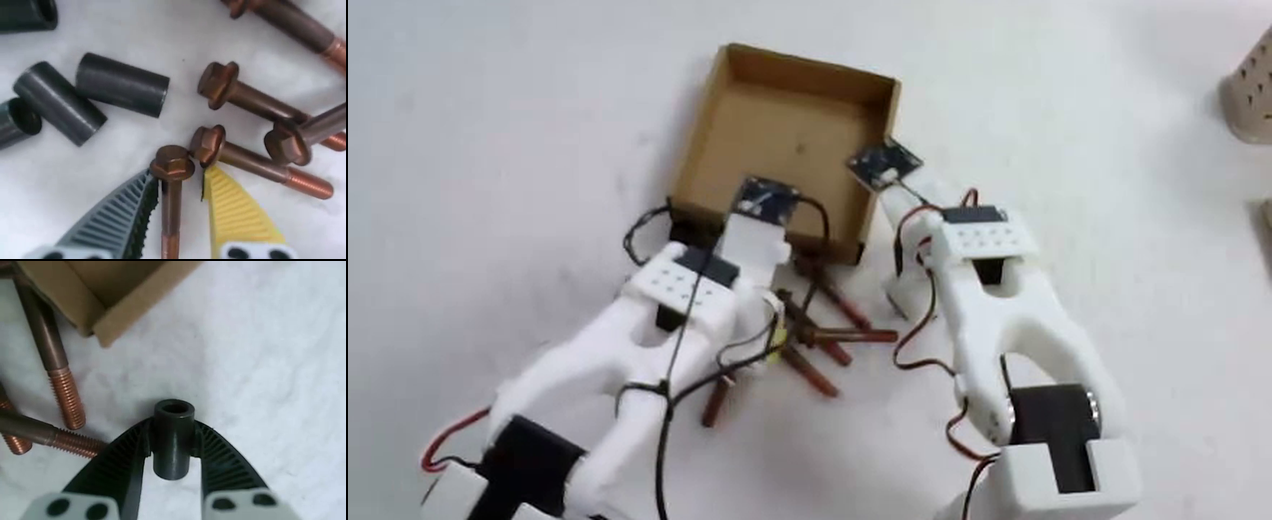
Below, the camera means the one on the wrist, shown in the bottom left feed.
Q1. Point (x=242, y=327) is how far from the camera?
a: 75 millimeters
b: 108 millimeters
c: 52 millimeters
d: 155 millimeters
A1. b

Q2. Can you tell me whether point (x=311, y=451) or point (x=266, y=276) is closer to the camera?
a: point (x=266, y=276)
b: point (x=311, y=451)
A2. a

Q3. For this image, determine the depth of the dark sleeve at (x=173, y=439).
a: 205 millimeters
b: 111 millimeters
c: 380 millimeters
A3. b

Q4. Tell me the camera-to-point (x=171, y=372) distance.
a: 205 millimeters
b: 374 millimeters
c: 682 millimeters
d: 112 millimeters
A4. d

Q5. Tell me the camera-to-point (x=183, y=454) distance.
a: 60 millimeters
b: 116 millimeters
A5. b

